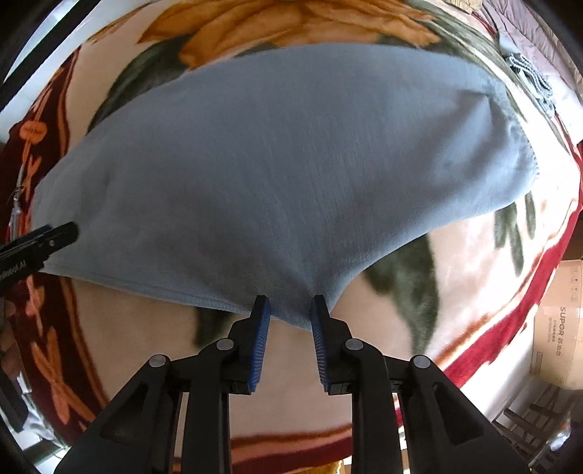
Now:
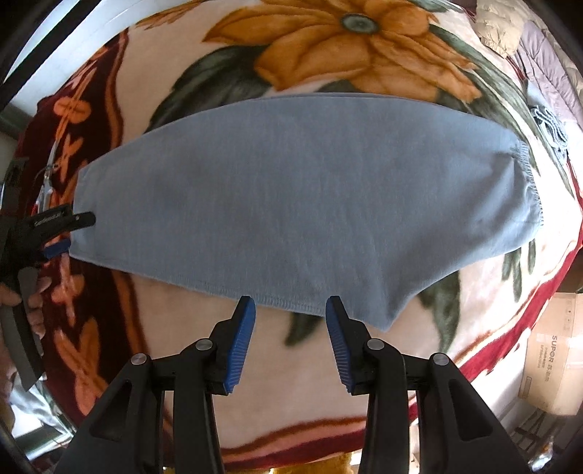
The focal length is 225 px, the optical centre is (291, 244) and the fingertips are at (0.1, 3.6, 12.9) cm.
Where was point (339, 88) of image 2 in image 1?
[257, 49]
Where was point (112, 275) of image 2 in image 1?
[60, 284]
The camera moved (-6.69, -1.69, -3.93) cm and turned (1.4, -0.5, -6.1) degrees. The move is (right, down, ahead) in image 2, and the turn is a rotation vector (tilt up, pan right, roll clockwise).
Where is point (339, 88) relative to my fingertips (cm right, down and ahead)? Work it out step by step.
Same point in image 1: (257, 49)
Lens distortion: too large to triangulate
Estimated depth ≈ 20.5 cm
Right of the camera ≈ 5.4 cm
Down from the camera ≈ -17.8 cm
From the fingertips = (right, down, depth) - fingertips = (5.4, -17.8, 20.5) - (0.1, 3.6, 12.9) = (5.3, -21.4, 7.6) cm
Between the fingers? no
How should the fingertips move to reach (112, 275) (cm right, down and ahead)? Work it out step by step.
Same point in image 1: (60, 284)
Lens distortion: too large to triangulate
Estimated depth ≈ 18.9 cm
Right of the camera ≈ -20.0 cm
Down from the camera ≈ 3.4 cm
From the fingertips = (right, down, depth) - fingertips = (-20.0, 3.4, 18.9) - (0.1, 3.6, 12.9) = (-20.1, -0.2, 6.0) cm
Between the fingers? no
